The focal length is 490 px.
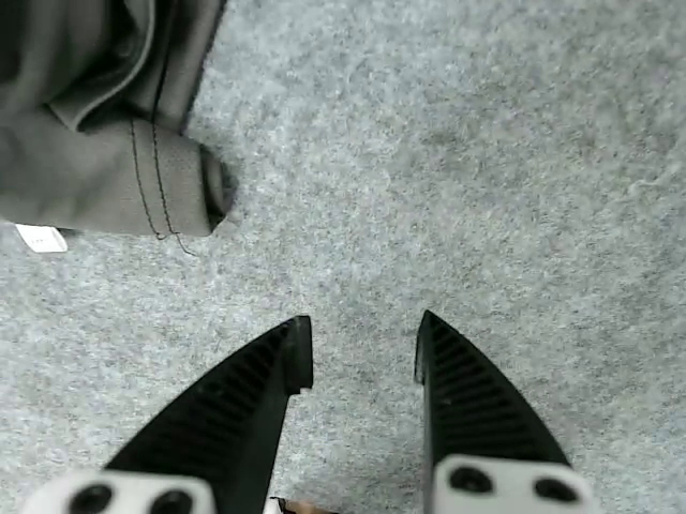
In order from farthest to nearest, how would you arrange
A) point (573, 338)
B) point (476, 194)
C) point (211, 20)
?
point (573, 338) > point (476, 194) > point (211, 20)

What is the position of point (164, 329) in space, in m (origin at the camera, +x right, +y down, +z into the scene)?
(-0.070, 0.033, 0.207)

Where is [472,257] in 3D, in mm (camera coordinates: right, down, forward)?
(54, 2, 185)

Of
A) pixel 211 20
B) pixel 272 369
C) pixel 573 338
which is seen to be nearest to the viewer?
pixel 272 369

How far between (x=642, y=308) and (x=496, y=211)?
3.09 inches

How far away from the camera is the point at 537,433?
86 millimetres

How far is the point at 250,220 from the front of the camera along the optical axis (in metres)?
0.18

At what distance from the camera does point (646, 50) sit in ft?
0.48

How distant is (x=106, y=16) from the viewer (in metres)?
0.13

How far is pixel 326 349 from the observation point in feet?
0.70

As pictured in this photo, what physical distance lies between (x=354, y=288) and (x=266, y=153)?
64mm

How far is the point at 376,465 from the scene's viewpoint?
0.26 metres

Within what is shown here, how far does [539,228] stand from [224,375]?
128 mm

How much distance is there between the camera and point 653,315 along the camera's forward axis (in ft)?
0.65

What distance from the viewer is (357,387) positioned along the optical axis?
0.23 m

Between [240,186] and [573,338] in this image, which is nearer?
[240,186]

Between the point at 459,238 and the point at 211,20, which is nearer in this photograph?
the point at 211,20

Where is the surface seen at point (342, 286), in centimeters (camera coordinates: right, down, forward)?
(0.5, 1.4, 19.4)

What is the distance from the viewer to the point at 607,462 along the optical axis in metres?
0.25

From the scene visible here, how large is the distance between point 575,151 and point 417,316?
8.5cm

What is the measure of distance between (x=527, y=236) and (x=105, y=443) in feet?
0.74

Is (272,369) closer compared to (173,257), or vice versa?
(272,369)

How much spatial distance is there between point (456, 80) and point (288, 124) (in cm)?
5.4
